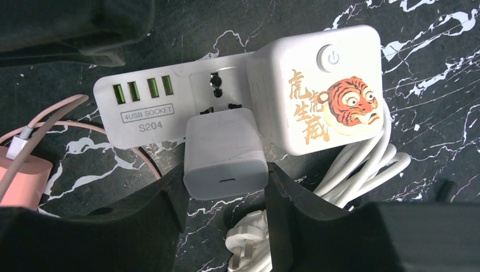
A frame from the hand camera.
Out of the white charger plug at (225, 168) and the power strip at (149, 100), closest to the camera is the white charger plug.
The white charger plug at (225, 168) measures 39 mm across.
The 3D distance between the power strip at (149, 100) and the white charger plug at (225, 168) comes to 79 mm.
